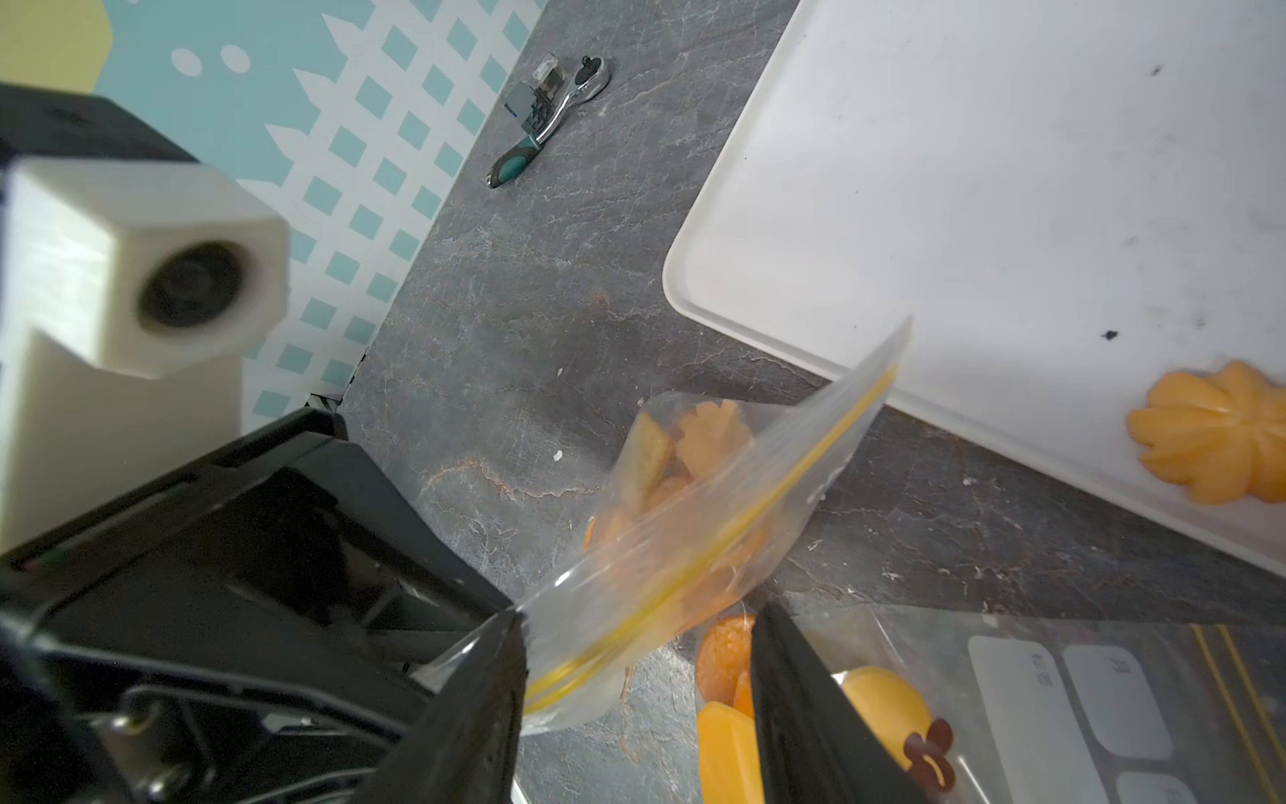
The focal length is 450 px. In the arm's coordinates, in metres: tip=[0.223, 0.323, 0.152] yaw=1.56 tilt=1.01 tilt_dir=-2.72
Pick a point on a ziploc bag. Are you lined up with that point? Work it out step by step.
Ziploc bag: pixel (1087, 713)
Going straight down, the gripper lands at: (806, 623)
Error right in the image ≈ 0.086 m
Error up in the image ≈ -0.021 m
Image right, in the arm's axes = (cos(yaw), sin(yaw)) = (cos(1.56), sin(1.56)) = (0.011, 1.000)
Image up, in the arm's axes = (-sin(yaw), cos(yaw)) = (-1.000, 0.011)
Move = error right × image right + error up × image up = 0.086 × (0.011, 1.000) + (-0.021) × (-1.000, 0.011) = (0.022, 0.086) m
New position = tip + move = (0.223, 0.323) + (0.022, 0.086) = (0.245, 0.409) m
Length of the move = √(0.022² + 0.086²) = 0.089 m
Lined up (within 0.02 m)? 0.089 ≥ 0.02, so no
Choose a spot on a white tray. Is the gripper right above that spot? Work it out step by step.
White tray: pixel (1007, 169)
Going straight down, the gripper lands at: (806, 623)
Error right in the image ≈ 0.118 m
Error up in the image ≈ 0.180 m
Image right, in the arm's axes = (cos(yaw), sin(yaw)) = (cos(1.56), sin(1.56)) = (0.011, 1.000)
Image up, in the arm's axes = (-sin(yaw), cos(yaw)) = (-1.000, 0.011)
Move = error right × image right + error up × image up = 0.118 × (0.011, 1.000) + 0.180 × (-1.000, 0.011) = (-0.179, 0.120) m
New position = tip + move = (0.223, 0.323) + (-0.179, 0.120) = (0.044, 0.443) m
Length of the move = √((-0.179)² + 0.120²) = 0.216 m
Lined up (within 0.02 m)? 0.216 ≥ 0.02, so no
